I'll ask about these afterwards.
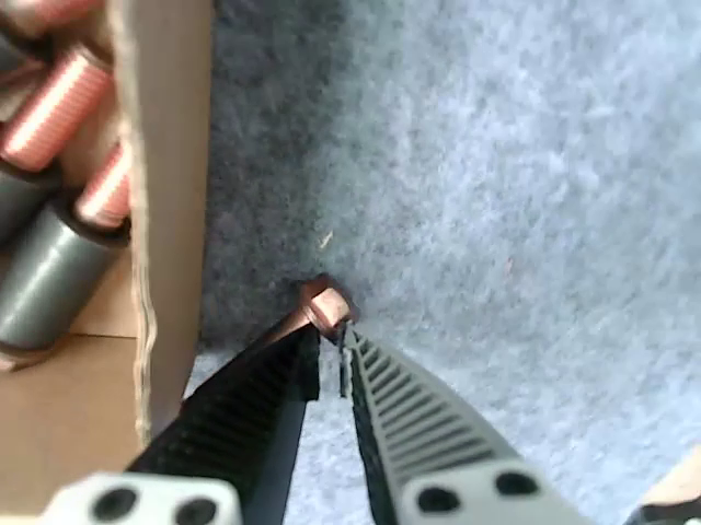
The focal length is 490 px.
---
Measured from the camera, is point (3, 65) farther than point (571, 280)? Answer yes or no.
No.
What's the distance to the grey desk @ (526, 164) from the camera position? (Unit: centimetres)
10.6 centimetres.
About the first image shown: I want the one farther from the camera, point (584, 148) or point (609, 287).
Point (609, 287).
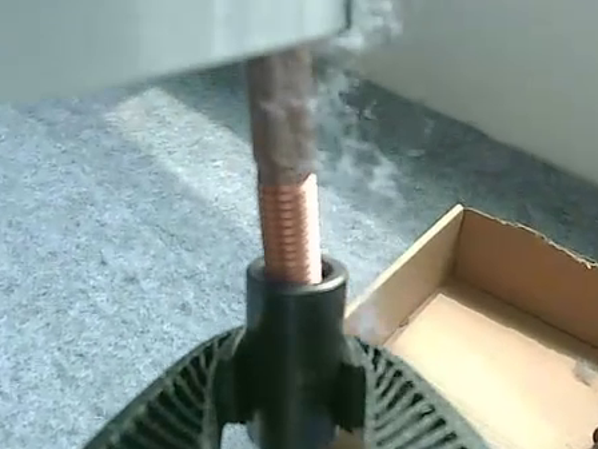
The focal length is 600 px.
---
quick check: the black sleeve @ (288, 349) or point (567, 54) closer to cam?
The black sleeve @ (288, 349).
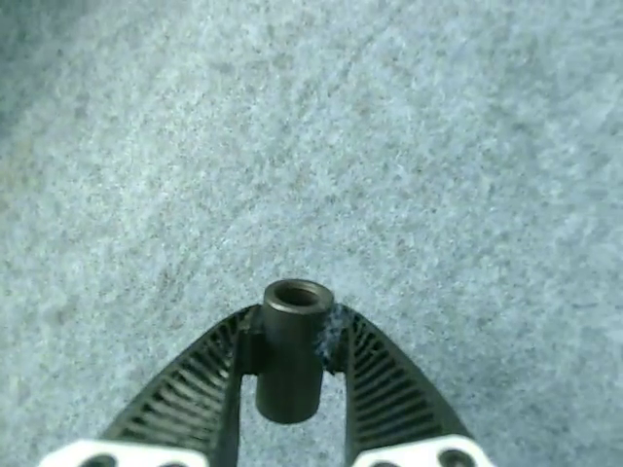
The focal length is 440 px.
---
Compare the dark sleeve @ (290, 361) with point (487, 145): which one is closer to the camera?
The dark sleeve @ (290, 361).
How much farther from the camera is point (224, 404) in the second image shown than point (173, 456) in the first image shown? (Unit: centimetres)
2.5 centimetres.
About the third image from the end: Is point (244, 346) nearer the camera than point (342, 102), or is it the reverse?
Point (342, 102).
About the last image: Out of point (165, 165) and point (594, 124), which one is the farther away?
Point (165, 165).
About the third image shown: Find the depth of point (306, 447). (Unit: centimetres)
15.4 centimetres.
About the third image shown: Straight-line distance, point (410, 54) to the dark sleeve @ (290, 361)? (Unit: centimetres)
12.0 centimetres.
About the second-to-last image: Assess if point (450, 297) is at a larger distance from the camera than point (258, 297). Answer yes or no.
Yes.
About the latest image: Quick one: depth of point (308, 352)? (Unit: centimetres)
11.0 centimetres.
